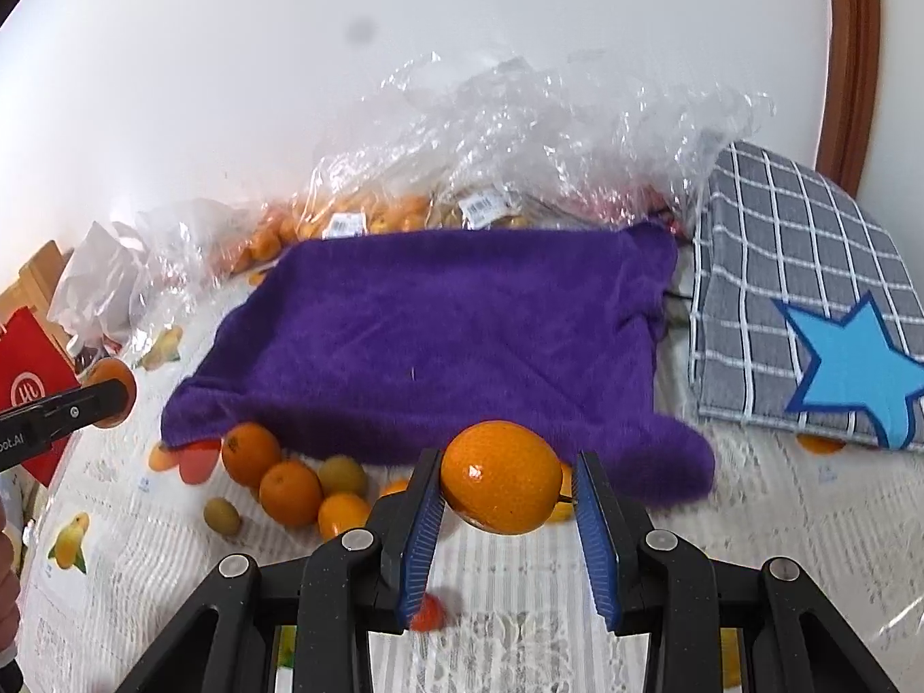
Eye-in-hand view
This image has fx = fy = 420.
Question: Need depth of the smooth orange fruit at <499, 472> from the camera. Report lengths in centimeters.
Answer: roughly 10.1cm

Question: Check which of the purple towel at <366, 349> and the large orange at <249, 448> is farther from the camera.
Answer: the purple towel

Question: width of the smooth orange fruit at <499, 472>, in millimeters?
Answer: roughly 32mm

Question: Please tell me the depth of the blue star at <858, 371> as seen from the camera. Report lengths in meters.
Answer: roughly 0.226m

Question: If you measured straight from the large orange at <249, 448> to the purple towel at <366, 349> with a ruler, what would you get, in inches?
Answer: roughly 4.8in

